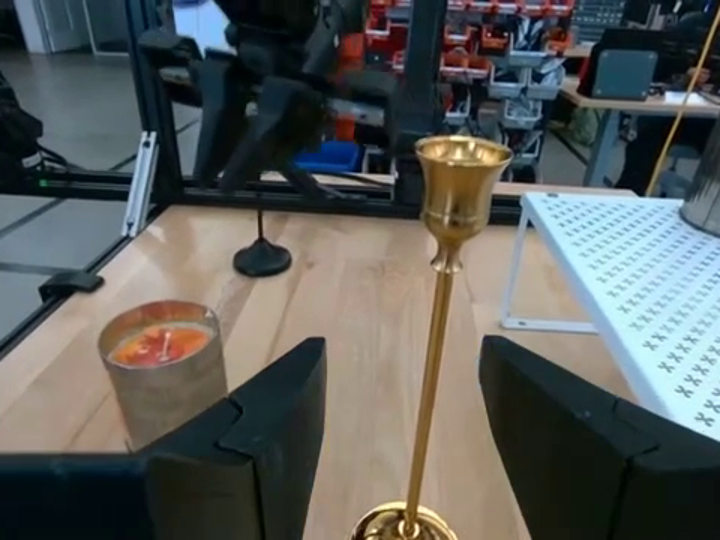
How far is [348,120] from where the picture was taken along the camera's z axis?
1.030 ft

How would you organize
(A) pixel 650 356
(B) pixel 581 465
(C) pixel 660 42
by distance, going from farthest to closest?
(C) pixel 660 42
(A) pixel 650 356
(B) pixel 581 465

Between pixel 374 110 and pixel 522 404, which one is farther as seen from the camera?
pixel 374 110

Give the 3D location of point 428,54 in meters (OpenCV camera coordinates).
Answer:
(0.084, -0.264, 0.594)

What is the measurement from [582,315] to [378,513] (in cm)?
31.5

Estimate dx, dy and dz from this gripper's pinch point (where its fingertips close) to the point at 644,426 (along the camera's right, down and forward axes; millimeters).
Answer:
(28, 2, -45)

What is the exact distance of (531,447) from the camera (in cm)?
8.1

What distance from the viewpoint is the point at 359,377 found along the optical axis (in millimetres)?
411

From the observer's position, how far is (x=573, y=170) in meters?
3.236

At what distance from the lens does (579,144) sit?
3.590 m

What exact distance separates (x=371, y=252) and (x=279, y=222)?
5.88 inches

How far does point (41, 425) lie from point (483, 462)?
32.4 cm

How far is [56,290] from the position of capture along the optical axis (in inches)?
19.91

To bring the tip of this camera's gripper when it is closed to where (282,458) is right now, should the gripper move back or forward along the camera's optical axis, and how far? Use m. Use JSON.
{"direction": "back", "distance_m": 0.041}

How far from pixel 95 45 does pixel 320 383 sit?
657.9 centimetres

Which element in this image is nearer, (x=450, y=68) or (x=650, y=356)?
(x=650, y=356)

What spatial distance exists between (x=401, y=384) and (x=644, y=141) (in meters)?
2.638

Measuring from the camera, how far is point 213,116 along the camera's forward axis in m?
0.302

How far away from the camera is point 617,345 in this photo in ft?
0.805

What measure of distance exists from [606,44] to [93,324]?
2141mm

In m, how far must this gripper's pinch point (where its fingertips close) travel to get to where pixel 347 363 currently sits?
0.323

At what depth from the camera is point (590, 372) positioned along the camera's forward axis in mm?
425

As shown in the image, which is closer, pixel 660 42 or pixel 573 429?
pixel 573 429

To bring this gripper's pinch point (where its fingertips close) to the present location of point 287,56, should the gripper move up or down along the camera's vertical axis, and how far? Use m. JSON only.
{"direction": "up", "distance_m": 0.152}

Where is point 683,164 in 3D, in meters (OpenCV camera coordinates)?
(1.882, -0.615, 2.813)

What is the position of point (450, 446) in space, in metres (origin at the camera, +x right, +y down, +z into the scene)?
(0.066, 0.128, 0.351)

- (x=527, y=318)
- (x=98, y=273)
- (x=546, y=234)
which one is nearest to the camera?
(x=546, y=234)
